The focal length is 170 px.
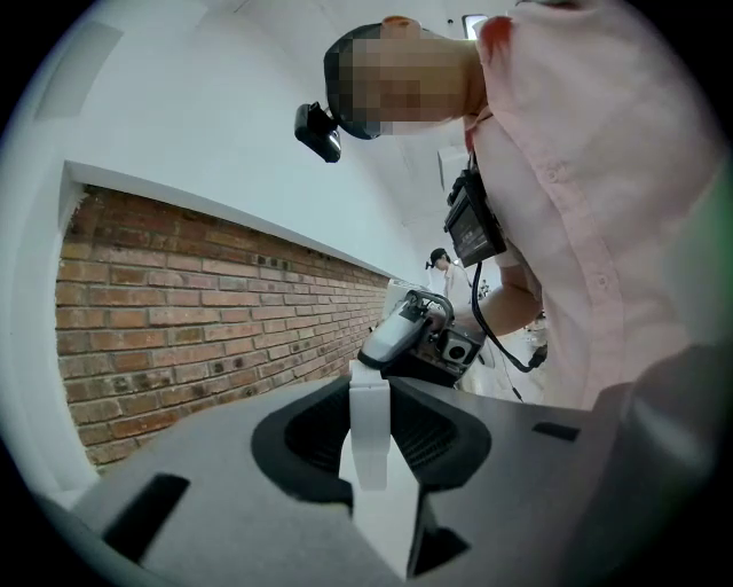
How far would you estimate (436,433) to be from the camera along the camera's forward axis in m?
0.061

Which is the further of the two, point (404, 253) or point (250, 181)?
point (404, 253)

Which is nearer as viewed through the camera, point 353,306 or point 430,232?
point 353,306

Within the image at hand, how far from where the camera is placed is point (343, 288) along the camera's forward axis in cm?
125.5

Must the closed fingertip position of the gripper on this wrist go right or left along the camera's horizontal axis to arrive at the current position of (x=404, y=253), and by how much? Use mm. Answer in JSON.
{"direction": "right", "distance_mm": 658}

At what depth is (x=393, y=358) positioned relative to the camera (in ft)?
0.457

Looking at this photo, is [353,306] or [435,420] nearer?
[435,420]

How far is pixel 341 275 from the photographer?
127.4 cm

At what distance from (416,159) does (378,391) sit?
3.072 metres

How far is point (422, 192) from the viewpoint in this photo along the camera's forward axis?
2900 millimetres

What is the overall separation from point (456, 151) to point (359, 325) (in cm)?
285.5

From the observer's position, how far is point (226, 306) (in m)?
0.514

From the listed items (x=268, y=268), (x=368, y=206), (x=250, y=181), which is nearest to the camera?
(x=250, y=181)

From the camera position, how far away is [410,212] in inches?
136.07

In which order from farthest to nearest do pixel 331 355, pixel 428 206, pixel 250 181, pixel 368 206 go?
pixel 428 206 > pixel 368 206 > pixel 331 355 > pixel 250 181

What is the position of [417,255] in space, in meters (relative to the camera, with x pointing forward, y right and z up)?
(3.801, 1.180, 0.860)

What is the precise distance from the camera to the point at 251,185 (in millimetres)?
503

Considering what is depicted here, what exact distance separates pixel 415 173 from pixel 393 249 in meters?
1.488

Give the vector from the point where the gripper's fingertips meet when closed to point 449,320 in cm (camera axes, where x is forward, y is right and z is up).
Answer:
(9.3, 9.8, 1.8)

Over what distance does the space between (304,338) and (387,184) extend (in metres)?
2.916

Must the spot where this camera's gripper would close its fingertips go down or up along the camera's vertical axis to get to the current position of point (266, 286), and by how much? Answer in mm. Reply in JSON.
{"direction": "up", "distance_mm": 81}

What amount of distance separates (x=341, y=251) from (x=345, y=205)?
1.350 ft

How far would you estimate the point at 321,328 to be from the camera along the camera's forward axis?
969 millimetres

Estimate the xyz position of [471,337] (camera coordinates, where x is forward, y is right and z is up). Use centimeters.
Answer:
(18.5, 12.7, -5.5)

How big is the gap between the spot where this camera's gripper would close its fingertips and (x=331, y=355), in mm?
980

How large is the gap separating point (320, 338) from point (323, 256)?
53.0cm

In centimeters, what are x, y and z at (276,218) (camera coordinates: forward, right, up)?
(61.2, -36.1, 29.9)
